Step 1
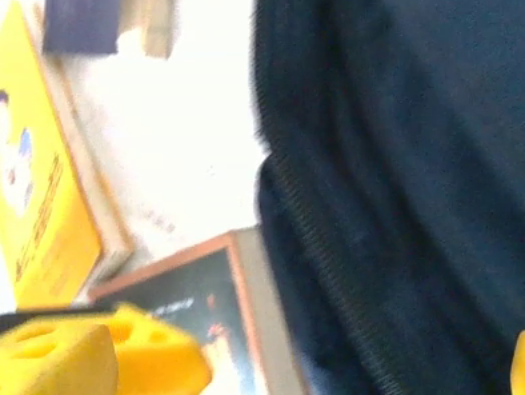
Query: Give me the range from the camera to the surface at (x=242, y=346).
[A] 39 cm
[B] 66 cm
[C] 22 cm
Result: [C] 22 cm
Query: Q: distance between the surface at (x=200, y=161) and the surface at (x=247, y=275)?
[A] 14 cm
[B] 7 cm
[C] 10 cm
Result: [B] 7 cm
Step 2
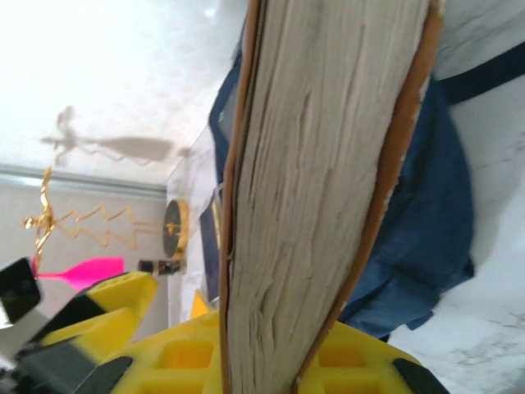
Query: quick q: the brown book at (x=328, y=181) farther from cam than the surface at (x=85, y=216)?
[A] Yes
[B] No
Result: [B] No
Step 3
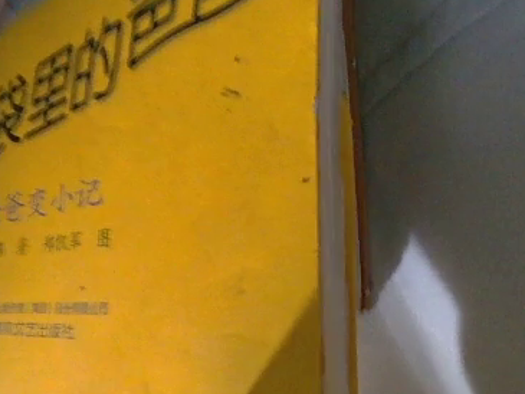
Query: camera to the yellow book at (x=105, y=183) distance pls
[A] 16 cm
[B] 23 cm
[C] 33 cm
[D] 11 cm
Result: [D] 11 cm
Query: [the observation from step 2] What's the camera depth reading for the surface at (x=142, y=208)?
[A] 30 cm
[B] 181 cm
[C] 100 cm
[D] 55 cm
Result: [C] 100 cm
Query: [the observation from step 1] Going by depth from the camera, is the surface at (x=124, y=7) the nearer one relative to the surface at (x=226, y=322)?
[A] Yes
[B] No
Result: [B] No
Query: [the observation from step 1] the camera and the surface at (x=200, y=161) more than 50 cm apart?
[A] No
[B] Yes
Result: [A] No
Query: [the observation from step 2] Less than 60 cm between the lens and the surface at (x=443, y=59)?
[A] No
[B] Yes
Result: [B] Yes
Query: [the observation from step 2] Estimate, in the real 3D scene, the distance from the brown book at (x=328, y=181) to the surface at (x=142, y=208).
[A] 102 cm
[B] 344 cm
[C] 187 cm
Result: [A] 102 cm
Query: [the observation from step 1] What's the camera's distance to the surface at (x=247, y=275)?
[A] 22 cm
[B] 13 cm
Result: [A] 22 cm
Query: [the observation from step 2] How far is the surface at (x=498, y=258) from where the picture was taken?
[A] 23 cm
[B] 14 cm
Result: [A] 23 cm
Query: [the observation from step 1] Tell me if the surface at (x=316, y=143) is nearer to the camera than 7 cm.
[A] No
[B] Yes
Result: [A] No
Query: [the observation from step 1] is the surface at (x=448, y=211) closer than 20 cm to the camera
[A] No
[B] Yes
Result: [B] Yes
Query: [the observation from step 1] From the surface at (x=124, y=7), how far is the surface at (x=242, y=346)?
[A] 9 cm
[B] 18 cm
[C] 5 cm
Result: [B] 18 cm
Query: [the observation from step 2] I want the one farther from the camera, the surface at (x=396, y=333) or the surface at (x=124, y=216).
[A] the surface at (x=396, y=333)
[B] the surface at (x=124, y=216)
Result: [B] the surface at (x=124, y=216)
